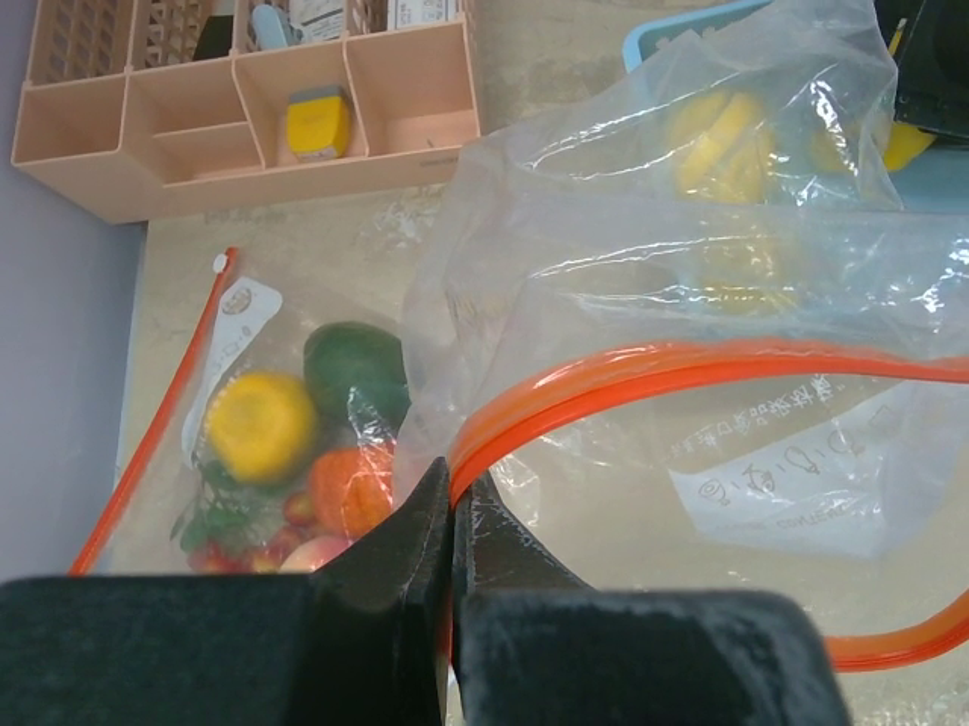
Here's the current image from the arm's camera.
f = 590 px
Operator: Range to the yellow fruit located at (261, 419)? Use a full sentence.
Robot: The yellow fruit located at (261, 419) lies at roughly 0.37 m from the camera.
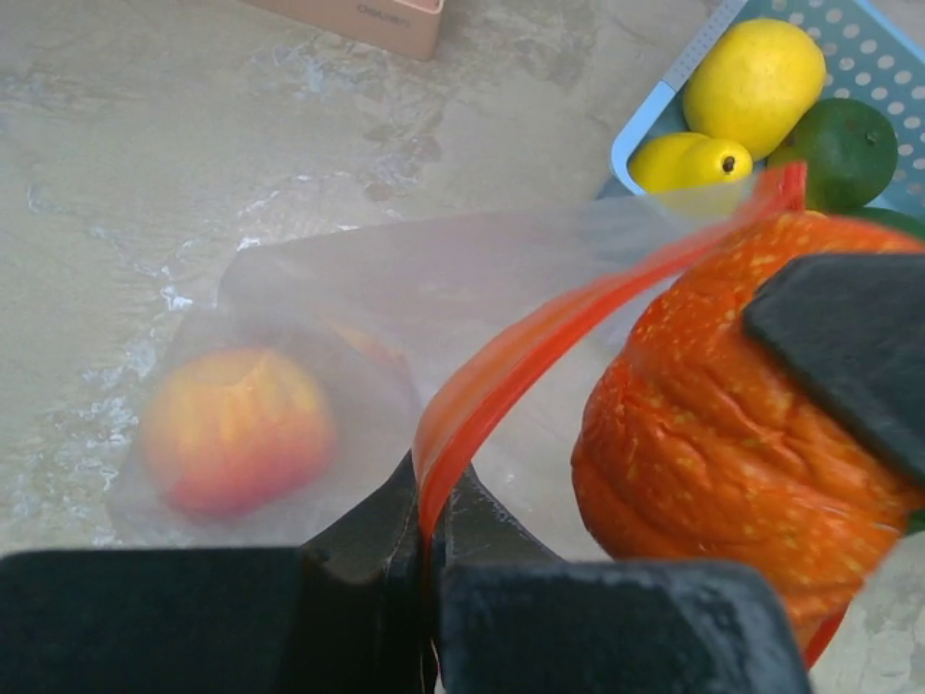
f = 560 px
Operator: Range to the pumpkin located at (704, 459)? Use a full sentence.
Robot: The pumpkin located at (704, 459) lies at roughly 0.08 m from the camera.
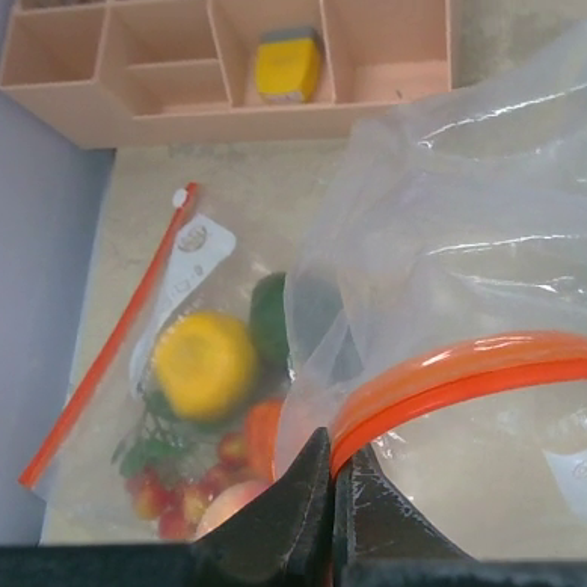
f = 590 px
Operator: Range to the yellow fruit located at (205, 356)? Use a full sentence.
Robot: The yellow fruit located at (205, 356) lies at roughly 0.38 m from the camera.
